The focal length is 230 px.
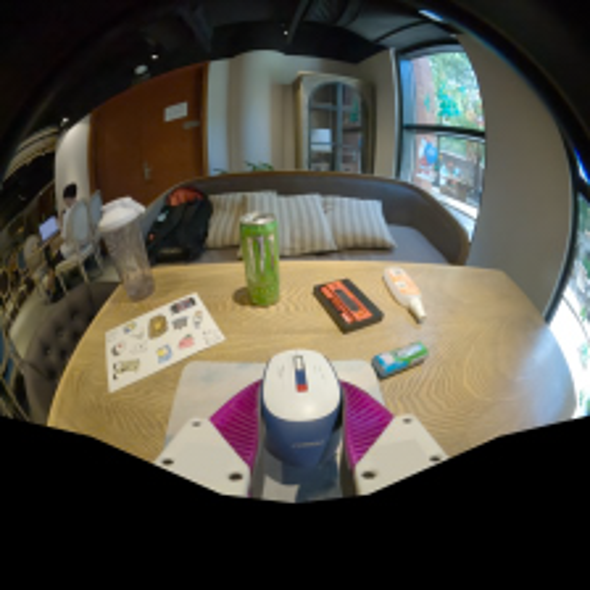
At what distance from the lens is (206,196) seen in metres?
1.327

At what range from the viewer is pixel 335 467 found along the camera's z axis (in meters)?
0.187

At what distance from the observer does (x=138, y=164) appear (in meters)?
2.122

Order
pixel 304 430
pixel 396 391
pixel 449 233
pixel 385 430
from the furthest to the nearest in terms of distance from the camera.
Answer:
pixel 449 233 > pixel 396 391 > pixel 304 430 > pixel 385 430

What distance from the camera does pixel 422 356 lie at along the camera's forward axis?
286 mm

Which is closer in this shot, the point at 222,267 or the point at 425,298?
the point at 425,298

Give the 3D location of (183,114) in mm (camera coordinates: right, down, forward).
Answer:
(-1401, -2240, 1905)

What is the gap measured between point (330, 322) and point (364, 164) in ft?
8.497

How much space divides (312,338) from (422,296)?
0.259 m

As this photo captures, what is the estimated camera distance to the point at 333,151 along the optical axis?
2084mm

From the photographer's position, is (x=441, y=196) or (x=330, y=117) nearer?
(x=441, y=196)

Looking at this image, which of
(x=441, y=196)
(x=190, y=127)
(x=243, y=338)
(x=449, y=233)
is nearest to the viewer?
(x=243, y=338)

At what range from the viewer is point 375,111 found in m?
1.829

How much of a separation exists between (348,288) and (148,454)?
1.386 feet

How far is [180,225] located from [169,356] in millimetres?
1033

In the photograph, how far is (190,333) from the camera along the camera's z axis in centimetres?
35.2

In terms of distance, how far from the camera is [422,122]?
139.8cm

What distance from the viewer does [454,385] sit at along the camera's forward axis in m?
0.255

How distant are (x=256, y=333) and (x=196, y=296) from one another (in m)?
0.168

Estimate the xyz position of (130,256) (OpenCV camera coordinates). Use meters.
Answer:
(-0.326, -0.074, 0.365)

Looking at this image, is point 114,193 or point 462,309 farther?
point 114,193

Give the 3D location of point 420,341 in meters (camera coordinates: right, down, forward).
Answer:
(0.203, 0.076, 0.332)

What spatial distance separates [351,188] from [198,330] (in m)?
1.269
